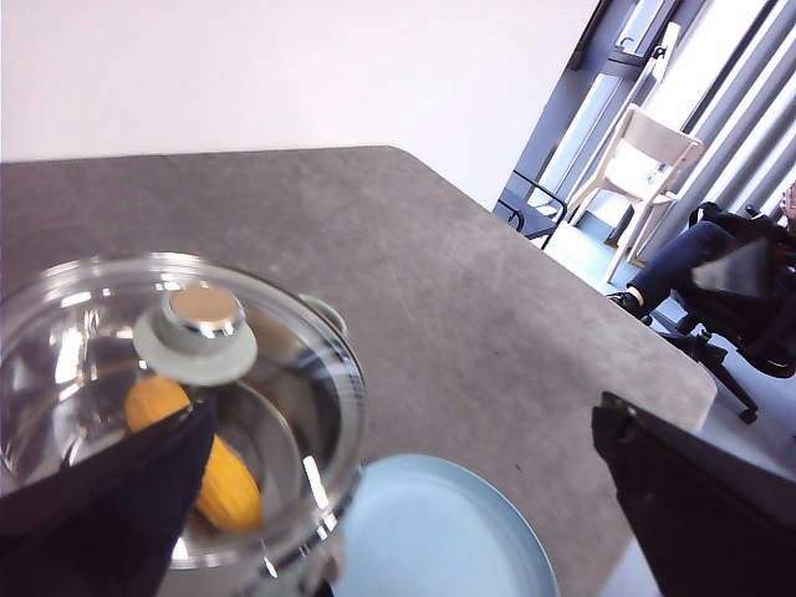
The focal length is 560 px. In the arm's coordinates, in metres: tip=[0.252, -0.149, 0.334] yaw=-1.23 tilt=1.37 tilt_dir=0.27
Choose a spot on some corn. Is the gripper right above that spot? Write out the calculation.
Corn: at (208, 468)
Going straight down, the gripper lands: below the picture
Offset right in the picture ≈ -0.038 m
Offset up in the picture ≈ -0.032 m, after correcting for the viewing angle (in raw pixels, the point is above the landing spot)
Picture right, in the arm's axes = (cos(yaw), sin(yaw)) = (cos(-1.23), sin(-1.23)) = (0.334, -0.942)
Picture up, in the arm's axes = (-sin(yaw), cos(yaw)) = (0.942, 0.334)
Move = offset right * picture right + offset up * picture up = -0.038 * (0.334, -0.942) + (-0.032) * (0.942, 0.334) = (-0.043, 0.025) m
New position = tip + move = (0.252, -0.149) + (-0.043, 0.025) = (0.209, -0.124) m
Length of the move = sqrt((-0.043)^2 + 0.025^2) = 0.050 m
Lined up (within 0.02 m)? 0.050 >= 0.02, so no
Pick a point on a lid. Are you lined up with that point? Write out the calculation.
Lid: at (75, 362)
Going straight down, the gripper lands: below the picture
Offset right in the picture ≈ -0.167 m
Offset up in the picture ≈ 0.211 m
Picture right, in the arm's axes = (cos(yaw), sin(yaw)) = (cos(-1.23), sin(-1.23)) = (0.334, -0.942)
Picture up, in the arm's axes = (-sin(yaw), cos(yaw)) = (0.942, 0.334)
Move = offset right * picture right + offset up * picture up = -0.167 * (0.334, -0.942) + 0.211 * (0.942, 0.334) = (0.143, 0.228) m
New position = tip + move = (0.252, -0.149) + (0.143, 0.228) = (0.395, 0.079) m
Length of the move = sqrt(0.143^2 + 0.228^2) = 0.269 m
Lined up (within 0.02 m)? 0.269 >= 0.02, so no
